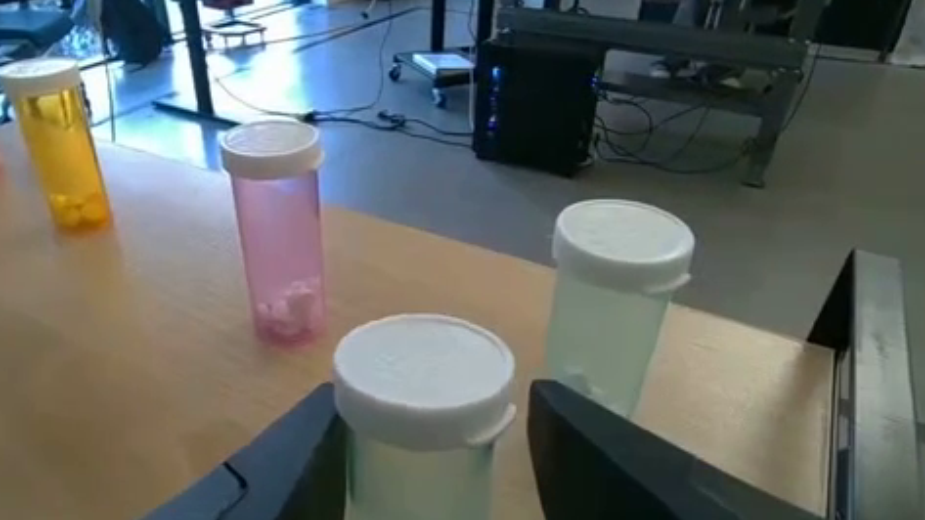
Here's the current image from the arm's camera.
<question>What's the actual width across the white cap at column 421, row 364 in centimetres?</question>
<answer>2.4 cm.</answer>
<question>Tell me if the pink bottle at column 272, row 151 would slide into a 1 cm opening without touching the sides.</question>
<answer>No.</answer>
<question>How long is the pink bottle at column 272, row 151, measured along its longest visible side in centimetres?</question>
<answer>6.6 cm.</answer>
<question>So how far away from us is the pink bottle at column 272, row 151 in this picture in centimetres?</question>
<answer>16.1 cm.</answer>
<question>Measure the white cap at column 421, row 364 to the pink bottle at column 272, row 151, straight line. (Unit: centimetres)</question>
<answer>9.1 cm.</answer>
